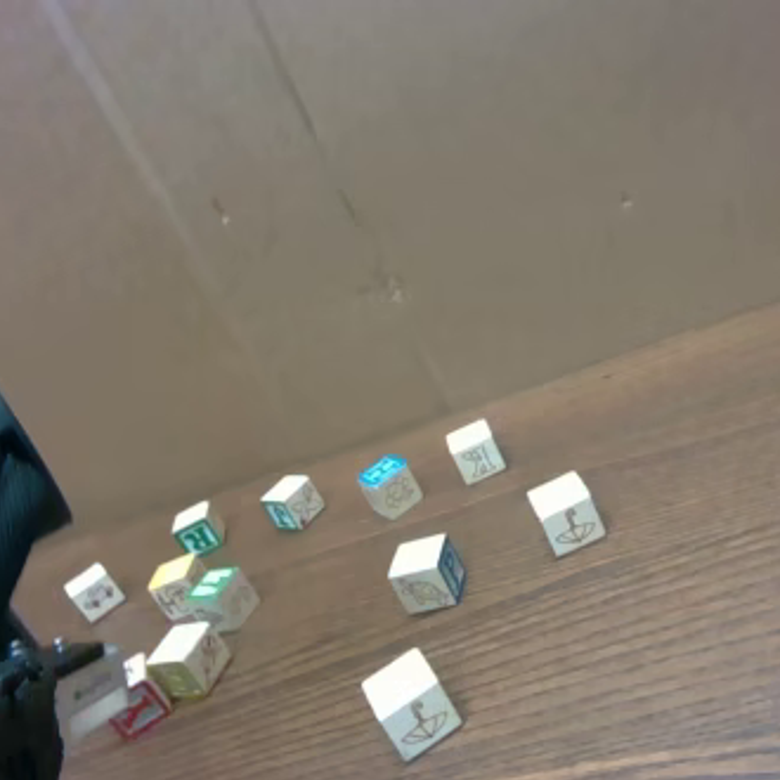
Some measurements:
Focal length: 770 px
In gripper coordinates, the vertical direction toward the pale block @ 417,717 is down.
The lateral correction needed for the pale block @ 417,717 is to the left.
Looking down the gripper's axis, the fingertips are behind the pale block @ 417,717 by 7.0in.
